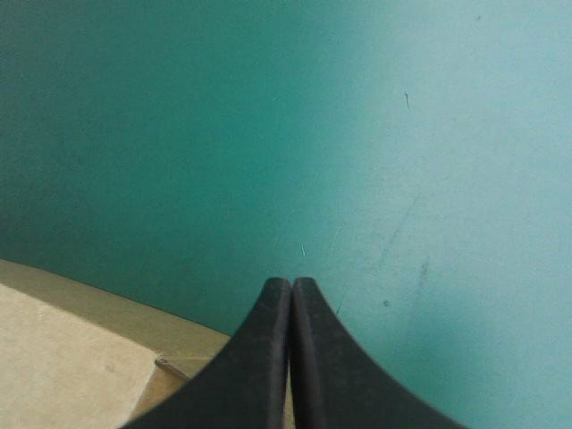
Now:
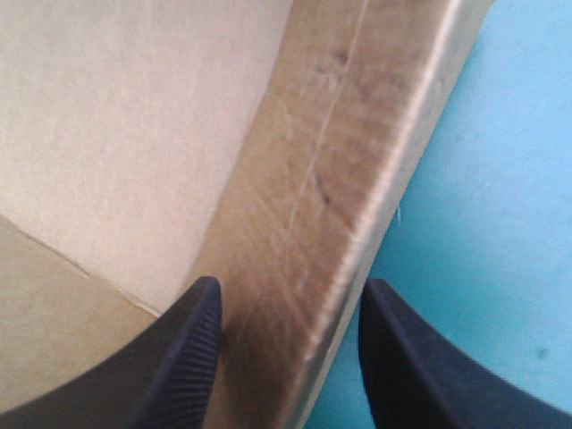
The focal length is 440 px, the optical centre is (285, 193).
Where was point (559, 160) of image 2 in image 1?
[372, 210]
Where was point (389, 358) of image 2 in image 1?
on the gripper
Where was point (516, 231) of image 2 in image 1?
[362, 248]
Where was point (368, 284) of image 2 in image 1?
on the gripper
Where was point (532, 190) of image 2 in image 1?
[364, 227]
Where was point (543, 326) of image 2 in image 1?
[387, 292]
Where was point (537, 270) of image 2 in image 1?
[377, 265]
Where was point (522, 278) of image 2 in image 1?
[371, 270]
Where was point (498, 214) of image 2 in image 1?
[352, 242]
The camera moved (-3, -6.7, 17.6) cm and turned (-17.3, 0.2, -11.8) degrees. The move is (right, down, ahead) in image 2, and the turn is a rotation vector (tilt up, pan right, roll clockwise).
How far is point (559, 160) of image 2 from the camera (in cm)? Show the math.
Same point in image 1: (372, 210)
Lens distortion: small
Without the rotation = (372, 210) rotated by (17.3, -0.2, 11.8) degrees = (381, 94)
Disparity in x = 381 - 559 = -178 px
Pixels from centre = 381 - 285 = 96 px
Depth = (focal length × move right - pixels from centre × move ahead) / disparity = (440 × (-3) - 96 × 17.6) / (-178) = (-1320 - 1689.6) / (-178) = -3009.6 / (-178) = 16.9 cm
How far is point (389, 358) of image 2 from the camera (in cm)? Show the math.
Same point in image 1: it moves with the camera, so can't triangulate
Depth ≈ 9.2 cm
